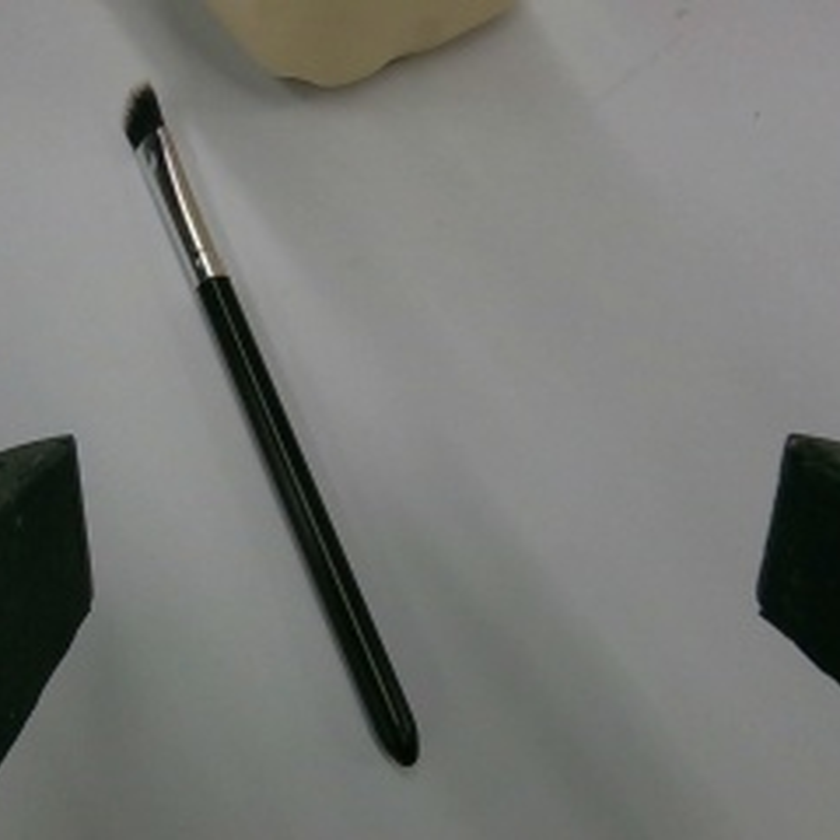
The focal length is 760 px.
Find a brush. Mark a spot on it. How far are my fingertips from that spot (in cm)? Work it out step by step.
Where the fingertips would meet: at (419, 464), depth ≈ 11.2 cm
Brush: at (267, 421), depth ≈ 15.6 cm
Forward = object depth - fingertip depth = 15.6 - 11.2 = 4.4 cm
Right of the fingertips ≈ -2.7 cm
Down from the fingertips ≈ -0.6 cm
Total distance = √(forward² + right² + down²) = √(4.4² + (-2.7)² + (-0.6)²) = 5.2 cm
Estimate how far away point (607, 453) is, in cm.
16.2
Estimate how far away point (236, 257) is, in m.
0.169
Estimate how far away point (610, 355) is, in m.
0.170
